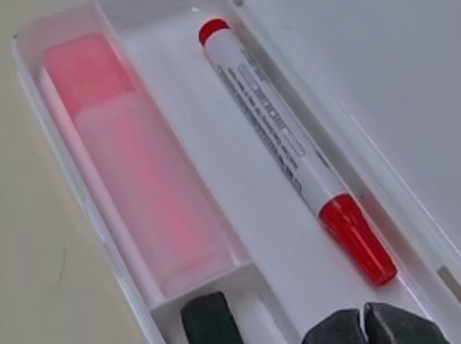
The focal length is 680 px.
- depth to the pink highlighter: 22.1cm
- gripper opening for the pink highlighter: 3.4cm
